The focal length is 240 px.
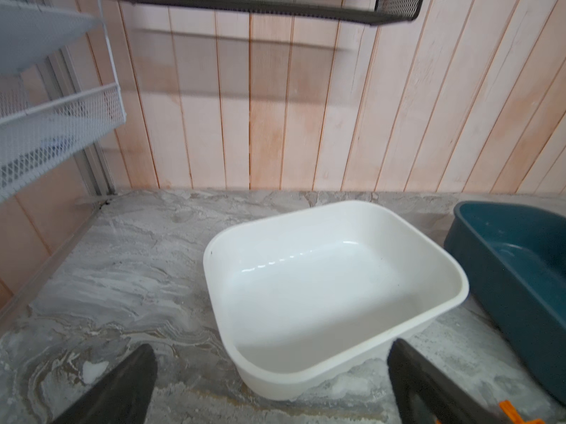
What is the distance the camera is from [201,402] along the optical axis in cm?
18.7

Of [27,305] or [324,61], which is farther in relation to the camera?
[324,61]

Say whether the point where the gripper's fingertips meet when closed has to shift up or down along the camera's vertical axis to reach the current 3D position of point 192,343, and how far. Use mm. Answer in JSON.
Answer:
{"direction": "down", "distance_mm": 65}

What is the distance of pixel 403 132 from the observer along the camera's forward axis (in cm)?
49.3

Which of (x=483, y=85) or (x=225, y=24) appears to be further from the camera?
(x=483, y=85)

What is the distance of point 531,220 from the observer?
1.180 ft

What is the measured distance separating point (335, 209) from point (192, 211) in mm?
234

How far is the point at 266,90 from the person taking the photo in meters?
0.424

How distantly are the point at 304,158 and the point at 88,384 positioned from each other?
43.7cm

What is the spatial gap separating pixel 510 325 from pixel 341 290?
6.46 inches

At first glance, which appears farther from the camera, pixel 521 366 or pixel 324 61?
pixel 324 61

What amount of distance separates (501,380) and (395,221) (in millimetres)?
168

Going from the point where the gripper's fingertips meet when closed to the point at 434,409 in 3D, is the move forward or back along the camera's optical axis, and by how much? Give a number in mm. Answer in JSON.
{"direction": "back", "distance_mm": 24}

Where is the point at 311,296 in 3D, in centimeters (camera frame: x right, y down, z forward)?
(3.2, 9.2, 27.5)

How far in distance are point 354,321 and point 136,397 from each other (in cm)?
22.4

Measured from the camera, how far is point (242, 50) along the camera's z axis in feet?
1.282

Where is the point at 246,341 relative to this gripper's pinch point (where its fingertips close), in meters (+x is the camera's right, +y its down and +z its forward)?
(-0.030, 0.064, 0.133)

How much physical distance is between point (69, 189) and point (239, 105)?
313mm

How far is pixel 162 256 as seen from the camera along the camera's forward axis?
306 mm

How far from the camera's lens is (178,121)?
1.402 ft

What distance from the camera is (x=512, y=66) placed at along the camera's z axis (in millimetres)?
457

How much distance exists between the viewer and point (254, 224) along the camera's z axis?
27.4 centimetres

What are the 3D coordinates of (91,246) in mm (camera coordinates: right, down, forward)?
(-263, 45, 312)

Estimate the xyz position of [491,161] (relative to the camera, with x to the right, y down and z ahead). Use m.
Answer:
(0.454, -0.102, 0.548)

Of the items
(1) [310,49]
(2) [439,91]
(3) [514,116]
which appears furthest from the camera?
(3) [514,116]

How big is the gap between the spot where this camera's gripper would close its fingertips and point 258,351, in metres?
0.147

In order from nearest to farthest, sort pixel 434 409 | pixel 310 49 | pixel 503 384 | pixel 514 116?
pixel 434 409
pixel 503 384
pixel 310 49
pixel 514 116
